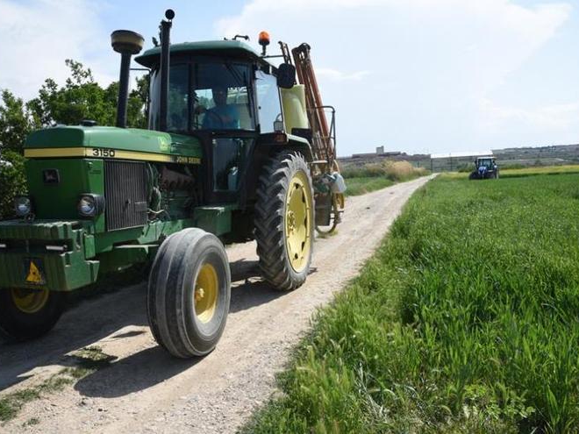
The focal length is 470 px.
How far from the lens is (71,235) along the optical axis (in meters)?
3.32

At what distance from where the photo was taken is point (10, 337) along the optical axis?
3887 mm

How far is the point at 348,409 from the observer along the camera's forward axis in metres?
2.47

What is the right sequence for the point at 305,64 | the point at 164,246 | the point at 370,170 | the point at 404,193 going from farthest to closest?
the point at 370,170 → the point at 404,193 → the point at 305,64 → the point at 164,246

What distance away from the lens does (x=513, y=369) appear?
2617 mm

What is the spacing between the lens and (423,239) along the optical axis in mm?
6449

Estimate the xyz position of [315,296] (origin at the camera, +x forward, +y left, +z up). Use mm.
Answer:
(5195, -287, -884)

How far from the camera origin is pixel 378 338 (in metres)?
3.16

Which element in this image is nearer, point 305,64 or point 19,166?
point 19,166

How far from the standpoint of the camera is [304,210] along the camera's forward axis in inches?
243

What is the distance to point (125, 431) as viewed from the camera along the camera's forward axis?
2647 mm

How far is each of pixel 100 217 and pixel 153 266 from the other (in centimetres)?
62

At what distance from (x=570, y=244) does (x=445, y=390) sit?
145 inches

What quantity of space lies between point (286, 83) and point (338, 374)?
3.60 metres

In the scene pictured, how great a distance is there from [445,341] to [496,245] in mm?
2696

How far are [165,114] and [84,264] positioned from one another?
1.84 m

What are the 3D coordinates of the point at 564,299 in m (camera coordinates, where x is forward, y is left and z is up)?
(3.61, -2.12, -0.63)

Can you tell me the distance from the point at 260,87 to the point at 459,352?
377 cm

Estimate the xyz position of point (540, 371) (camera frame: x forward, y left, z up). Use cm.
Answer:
(251, -134, -83)

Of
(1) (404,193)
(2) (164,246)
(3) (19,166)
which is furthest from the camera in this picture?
(1) (404,193)

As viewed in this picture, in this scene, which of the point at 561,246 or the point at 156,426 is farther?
the point at 561,246

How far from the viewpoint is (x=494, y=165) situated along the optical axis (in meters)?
37.5

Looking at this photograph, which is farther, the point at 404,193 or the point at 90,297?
the point at 404,193
